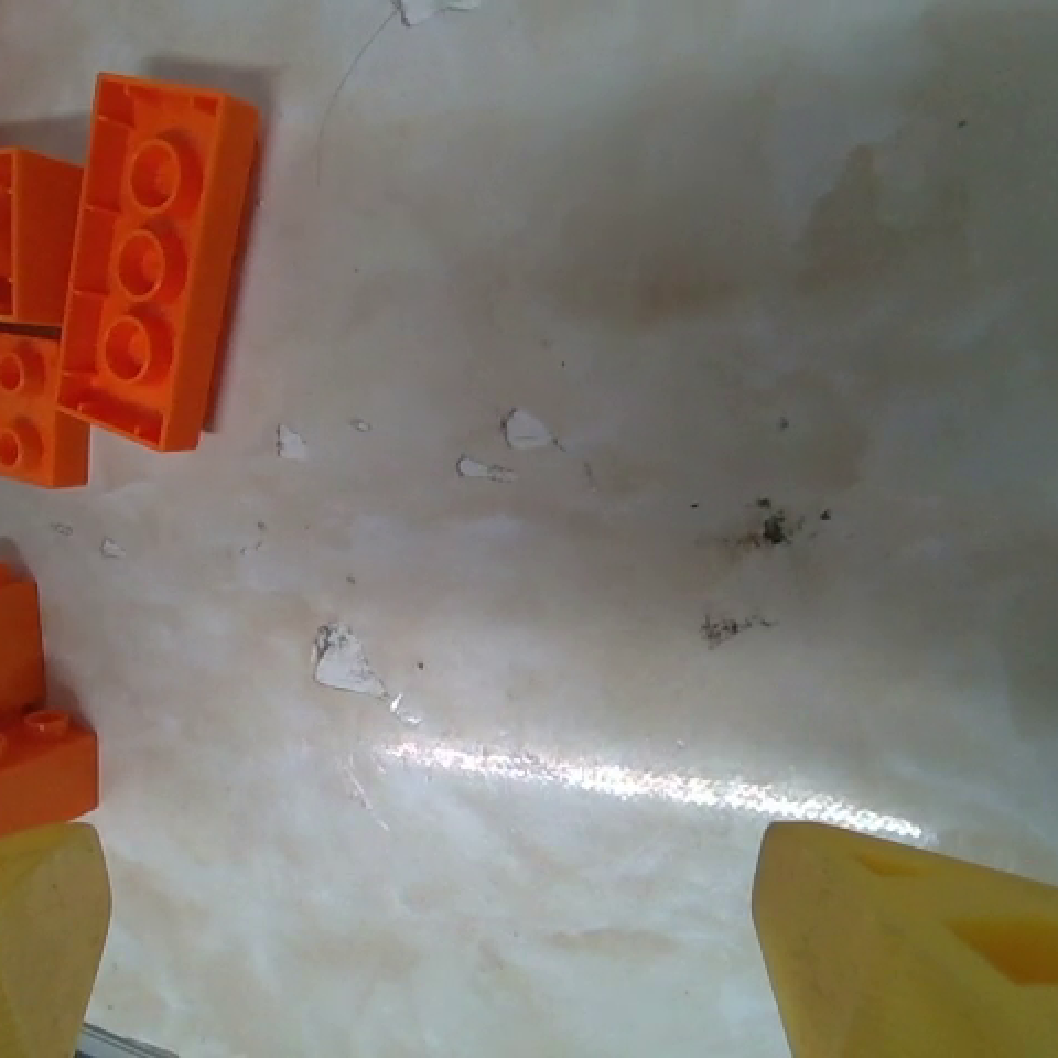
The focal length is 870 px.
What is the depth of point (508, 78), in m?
0.14
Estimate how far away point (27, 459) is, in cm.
18.1
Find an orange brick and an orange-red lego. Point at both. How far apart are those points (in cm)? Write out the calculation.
Orange brick: pixel (20, 772), depth ≈ 18.4 cm
Orange-red lego: pixel (173, 153), depth ≈ 15.3 cm
Difference in the image plane ≈ 12.5 cm
Depth difference = 18.4 − 15.3 = 3.1 cm
Total distance = √(difference in the image plane² + depth difference²) = √(12.5² + 3.1²) = 12.9 cm
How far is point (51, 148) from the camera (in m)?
0.18
